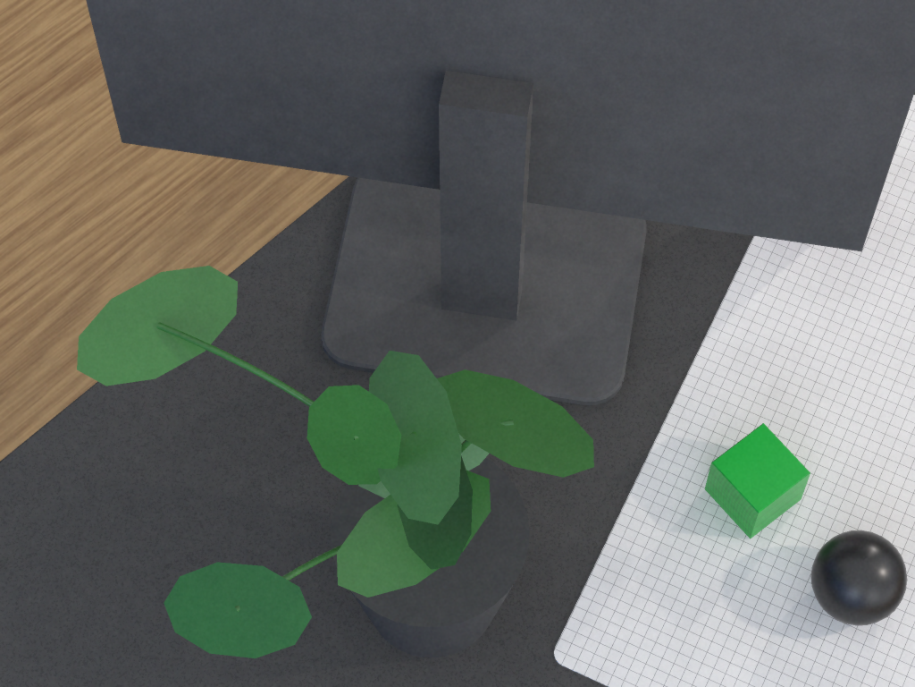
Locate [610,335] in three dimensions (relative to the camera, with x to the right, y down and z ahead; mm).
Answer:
(110, -6, 1596)

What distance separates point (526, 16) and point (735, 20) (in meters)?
0.124

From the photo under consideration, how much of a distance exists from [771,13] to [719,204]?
8.51 inches

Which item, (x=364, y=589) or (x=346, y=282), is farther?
(x=346, y=282)

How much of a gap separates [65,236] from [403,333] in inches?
35.06

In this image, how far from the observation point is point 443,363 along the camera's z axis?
158.5 cm

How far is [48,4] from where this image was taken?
253.0 centimetres

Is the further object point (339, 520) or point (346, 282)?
point (346, 282)

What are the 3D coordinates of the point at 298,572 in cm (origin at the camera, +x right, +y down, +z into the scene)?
(-9.4, 13.6, 131.7)

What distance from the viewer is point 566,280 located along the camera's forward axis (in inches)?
63.61

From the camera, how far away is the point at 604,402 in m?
1.580

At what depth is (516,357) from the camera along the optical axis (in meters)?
1.588

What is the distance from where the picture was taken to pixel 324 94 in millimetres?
1426

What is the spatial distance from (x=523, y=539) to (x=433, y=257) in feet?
0.948

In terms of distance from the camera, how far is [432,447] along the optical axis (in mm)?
1250

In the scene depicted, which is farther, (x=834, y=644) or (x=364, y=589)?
(x=834, y=644)

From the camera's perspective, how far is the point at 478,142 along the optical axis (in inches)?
54.95
